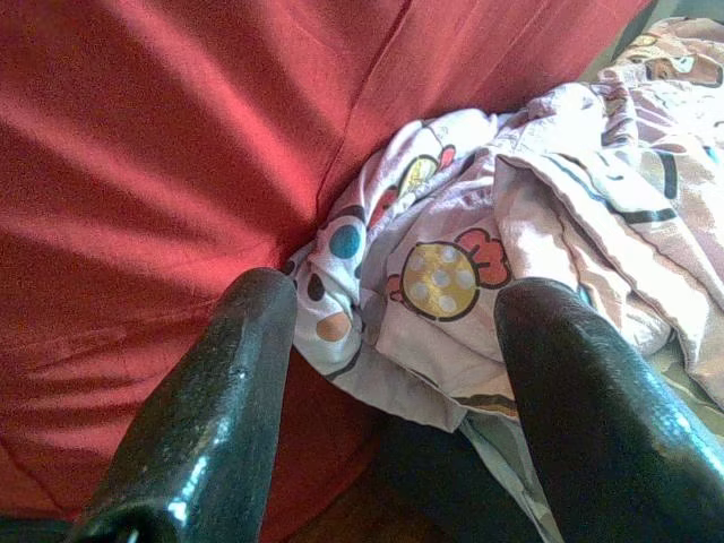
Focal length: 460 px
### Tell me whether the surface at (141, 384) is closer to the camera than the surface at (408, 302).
Yes.

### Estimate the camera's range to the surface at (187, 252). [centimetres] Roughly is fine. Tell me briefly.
The camera is 26 cm from the surface at (187, 252).

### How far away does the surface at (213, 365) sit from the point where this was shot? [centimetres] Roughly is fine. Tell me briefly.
6 cm.

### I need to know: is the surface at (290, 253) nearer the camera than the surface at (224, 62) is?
No.

